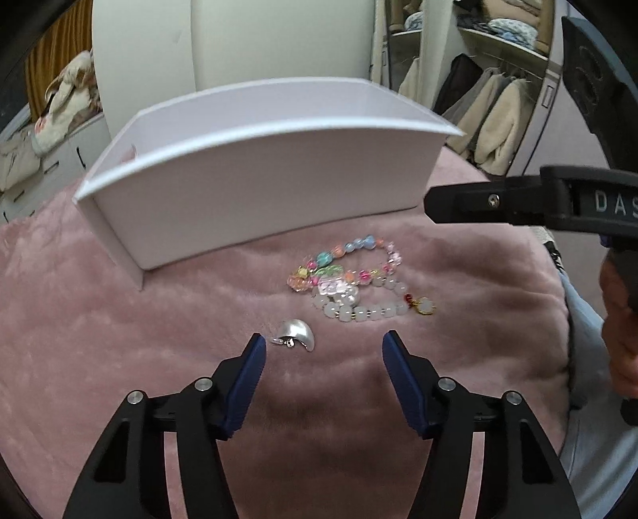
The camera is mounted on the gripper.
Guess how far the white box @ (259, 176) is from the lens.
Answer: 148 mm
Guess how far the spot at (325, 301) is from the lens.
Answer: 173 mm
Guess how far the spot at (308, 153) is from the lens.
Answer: 145 mm
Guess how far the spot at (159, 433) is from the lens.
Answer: 58 mm
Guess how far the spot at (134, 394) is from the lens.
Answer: 60 mm
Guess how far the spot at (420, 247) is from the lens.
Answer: 204 mm
